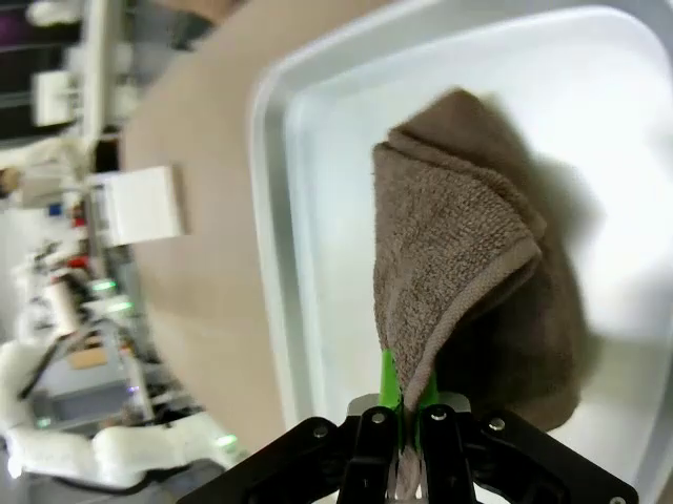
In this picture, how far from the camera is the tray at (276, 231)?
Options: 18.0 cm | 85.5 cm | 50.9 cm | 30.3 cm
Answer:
30.3 cm
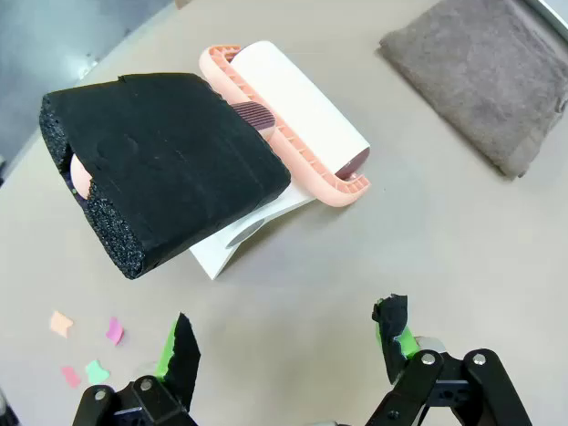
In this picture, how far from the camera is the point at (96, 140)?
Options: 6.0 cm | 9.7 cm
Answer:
9.7 cm
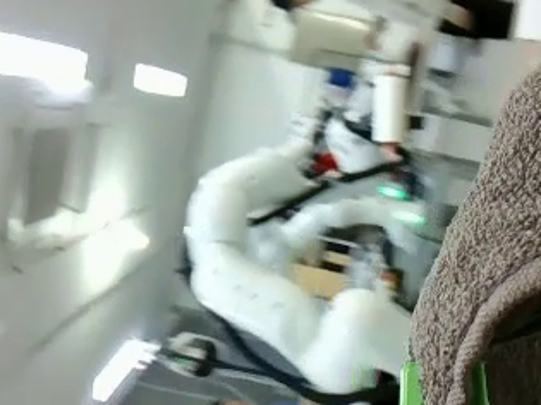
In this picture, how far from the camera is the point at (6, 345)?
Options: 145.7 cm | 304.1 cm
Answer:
304.1 cm
